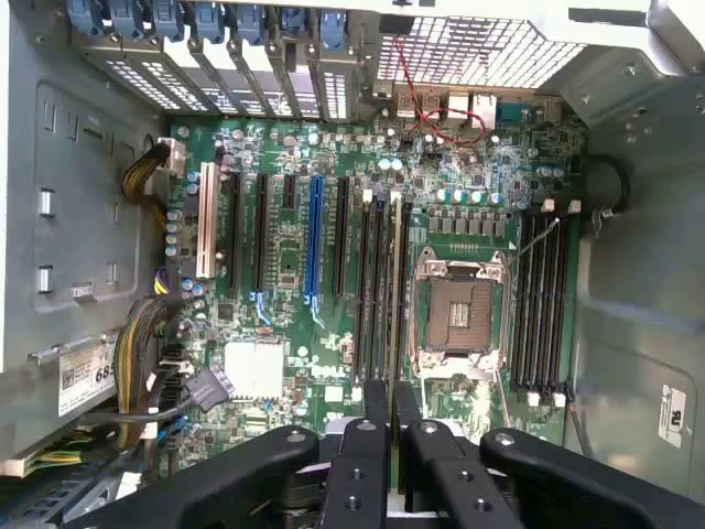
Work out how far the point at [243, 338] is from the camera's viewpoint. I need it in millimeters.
339 millimetres

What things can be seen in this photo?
A green motherboard, a CPU socket, memory and expansion slots, bundled cables, a metal computer case and a black gripper are in view.

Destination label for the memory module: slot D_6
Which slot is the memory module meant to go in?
Slot D_6

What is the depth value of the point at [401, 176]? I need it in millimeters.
335 millimetres

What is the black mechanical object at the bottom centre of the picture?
A robot gripper

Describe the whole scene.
The photo looks into an open metal computer case with a green motherboard inside. The board has an empty-looking CPU socket, rows of slots and cables along the left side. A black gripper reaches in from the bottom of the picture.

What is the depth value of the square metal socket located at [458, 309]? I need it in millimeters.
340 millimetres

